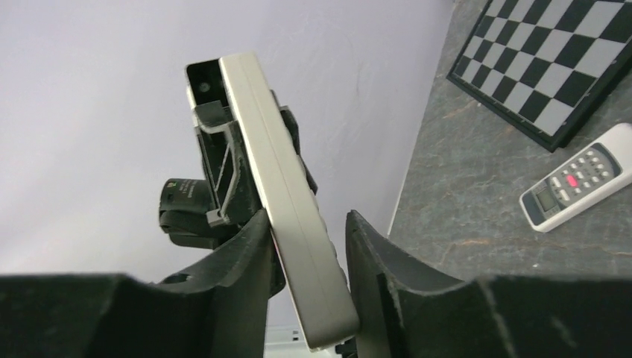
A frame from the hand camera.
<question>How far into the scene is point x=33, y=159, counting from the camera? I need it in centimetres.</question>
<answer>About 66.3 cm</answer>
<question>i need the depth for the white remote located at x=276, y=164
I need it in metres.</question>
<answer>About 0.135 m</answer>
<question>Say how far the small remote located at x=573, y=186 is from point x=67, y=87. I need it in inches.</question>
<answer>About 34.3 in</answer>
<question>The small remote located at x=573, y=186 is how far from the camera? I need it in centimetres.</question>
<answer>About 33.8 cm</answer>
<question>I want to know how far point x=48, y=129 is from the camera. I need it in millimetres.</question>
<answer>About 662 mm</answer>
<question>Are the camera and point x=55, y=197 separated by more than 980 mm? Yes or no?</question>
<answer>No</answer>
